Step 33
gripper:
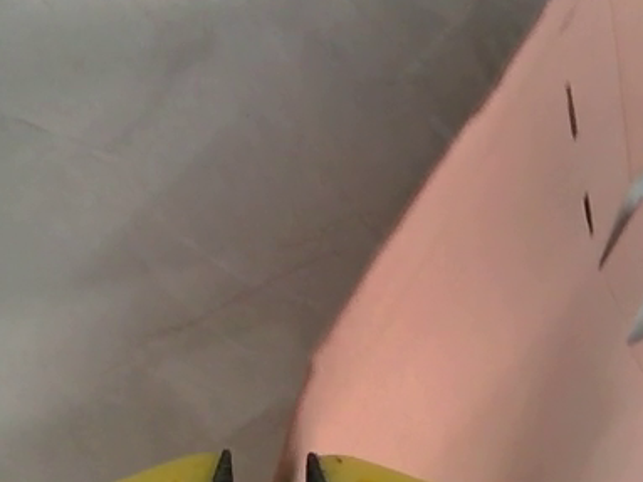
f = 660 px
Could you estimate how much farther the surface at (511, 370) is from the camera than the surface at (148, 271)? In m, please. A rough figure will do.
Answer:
about 0.08m
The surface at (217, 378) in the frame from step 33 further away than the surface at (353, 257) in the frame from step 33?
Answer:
no
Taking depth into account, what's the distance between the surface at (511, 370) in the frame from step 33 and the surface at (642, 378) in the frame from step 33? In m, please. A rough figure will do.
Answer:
about 0.09m
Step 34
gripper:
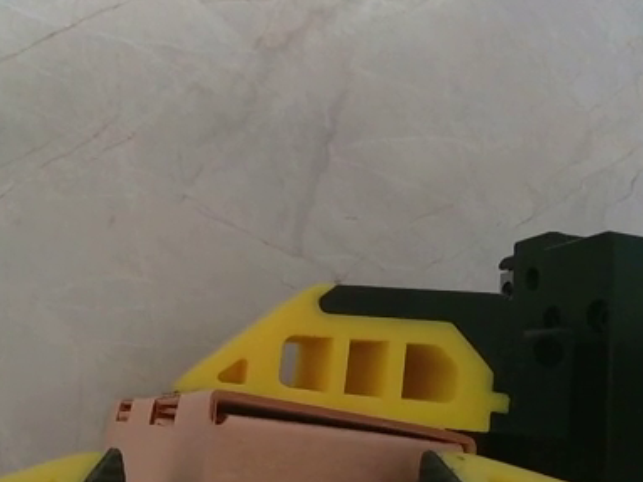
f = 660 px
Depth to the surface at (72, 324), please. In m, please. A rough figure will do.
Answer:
about 0.17m
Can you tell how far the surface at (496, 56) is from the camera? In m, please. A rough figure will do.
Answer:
about 0.28m
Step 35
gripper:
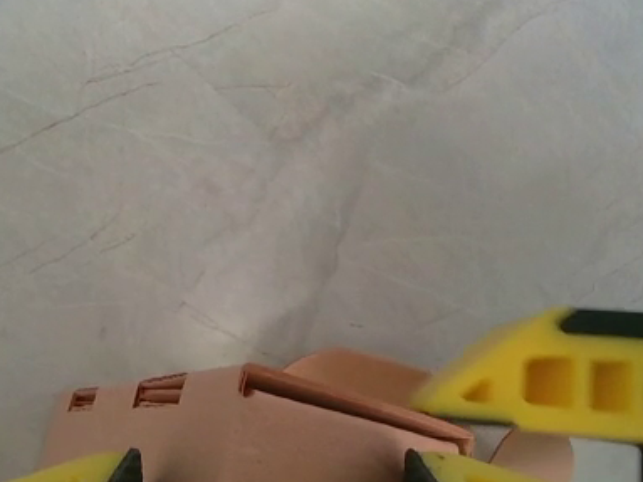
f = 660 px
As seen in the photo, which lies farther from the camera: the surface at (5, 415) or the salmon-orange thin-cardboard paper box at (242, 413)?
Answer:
the surface at (5, 415)
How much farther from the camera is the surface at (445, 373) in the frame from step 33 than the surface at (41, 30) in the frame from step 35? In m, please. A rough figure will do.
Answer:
0.03m
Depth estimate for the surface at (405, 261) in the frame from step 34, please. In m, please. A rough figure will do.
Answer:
about 0.23m
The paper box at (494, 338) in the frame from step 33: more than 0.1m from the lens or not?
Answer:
yes
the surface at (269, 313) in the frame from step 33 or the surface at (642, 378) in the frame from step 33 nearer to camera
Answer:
the surface at (269, 313) in the frame from step 33
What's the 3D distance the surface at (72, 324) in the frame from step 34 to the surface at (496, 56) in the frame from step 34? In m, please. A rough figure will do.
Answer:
about 0.21m
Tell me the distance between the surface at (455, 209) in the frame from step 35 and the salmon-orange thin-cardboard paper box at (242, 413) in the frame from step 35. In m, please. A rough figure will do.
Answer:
about 0.18m
